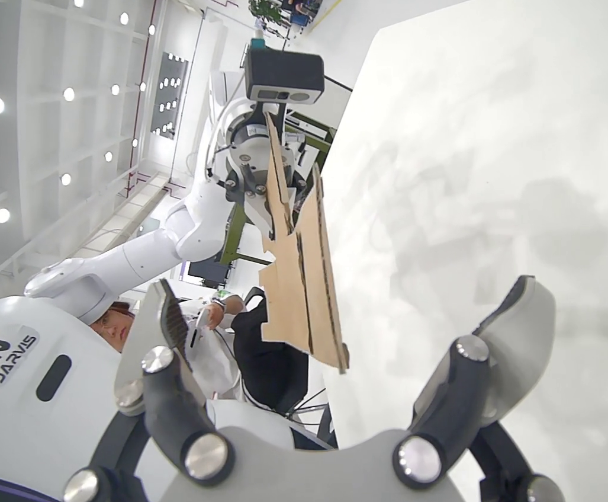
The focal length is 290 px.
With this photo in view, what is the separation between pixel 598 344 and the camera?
0.147 meters

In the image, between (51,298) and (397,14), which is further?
(397,14)

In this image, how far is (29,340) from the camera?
0.375m

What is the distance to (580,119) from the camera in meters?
0.183

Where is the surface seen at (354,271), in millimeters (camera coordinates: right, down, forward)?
(87, 32, 487)

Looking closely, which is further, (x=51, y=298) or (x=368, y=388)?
(x=51, y=298)

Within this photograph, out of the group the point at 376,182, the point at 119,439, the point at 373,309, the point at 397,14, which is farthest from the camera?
the point at 397,14

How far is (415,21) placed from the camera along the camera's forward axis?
1.486 feet

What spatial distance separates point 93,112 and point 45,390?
6.469 m

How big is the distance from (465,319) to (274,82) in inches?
10.66

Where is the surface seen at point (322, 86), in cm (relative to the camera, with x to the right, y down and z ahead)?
(1.6, -14.6, 24.9)

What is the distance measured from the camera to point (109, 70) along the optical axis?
521.0 cm

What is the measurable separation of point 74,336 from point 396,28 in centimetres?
76.8

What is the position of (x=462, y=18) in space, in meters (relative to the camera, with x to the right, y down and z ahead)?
(0.206, -0.307, 0.341)

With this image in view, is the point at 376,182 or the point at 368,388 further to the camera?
the point at 376,182

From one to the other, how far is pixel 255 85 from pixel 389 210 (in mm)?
257

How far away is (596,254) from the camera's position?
15.9cm

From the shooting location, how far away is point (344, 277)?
520 mm

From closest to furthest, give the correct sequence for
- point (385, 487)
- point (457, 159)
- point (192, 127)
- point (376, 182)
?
point (385, 487), point (457, 159), point (376, 182), point (192, 127)

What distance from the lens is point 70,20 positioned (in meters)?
4.093

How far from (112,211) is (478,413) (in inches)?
285.91

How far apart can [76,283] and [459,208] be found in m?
0.671

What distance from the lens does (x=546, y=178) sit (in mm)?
202
